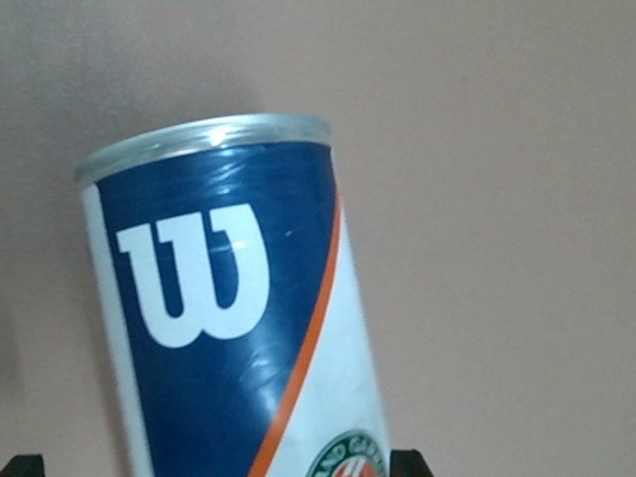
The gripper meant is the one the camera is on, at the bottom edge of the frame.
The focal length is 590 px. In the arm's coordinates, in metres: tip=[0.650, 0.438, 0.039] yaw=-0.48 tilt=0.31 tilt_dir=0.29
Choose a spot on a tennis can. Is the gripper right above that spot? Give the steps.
Tennis can: pixel (259, 444)
Spot straight below the gripper: (218, 462)
Error right in the picture ≈ 0.003 m
Error up in the picture ≈ 0.013 m
Picture right, in the arm's axes = (cos(yaw), sin(yaw)) = (cos(-0.48), sin(-0.48)) = (0.887, -0.462)
Picture up, in the arm's axes = (-sin(yaw), cos(yaw)) = (0.462, 0.887)
Move = error right × picture right + error up × picture up = 0.003 × (0.887, -0.462) + 0.013 × (0.462, 0.887) = (0.009, 0.010) m
Goal = tip + move = (0.650, 0.438) + (0.009, 0.010) = (0.659, 0.448) m
Length of the move = √(0.009² + 0.010²) = 0.013 m
Lined up (within 0.02 m)? 0.013 < 0.02, so yes
